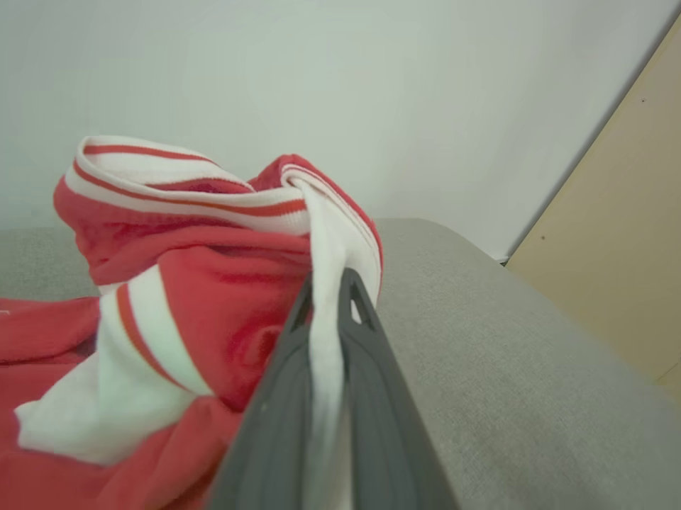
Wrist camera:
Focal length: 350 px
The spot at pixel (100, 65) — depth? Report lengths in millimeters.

359 millimeters.

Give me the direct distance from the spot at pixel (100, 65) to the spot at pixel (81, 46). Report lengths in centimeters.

2.3 centimeters.

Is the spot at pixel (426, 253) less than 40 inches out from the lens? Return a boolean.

True

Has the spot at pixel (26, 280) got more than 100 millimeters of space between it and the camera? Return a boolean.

True

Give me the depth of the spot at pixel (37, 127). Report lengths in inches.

13.9 inches.

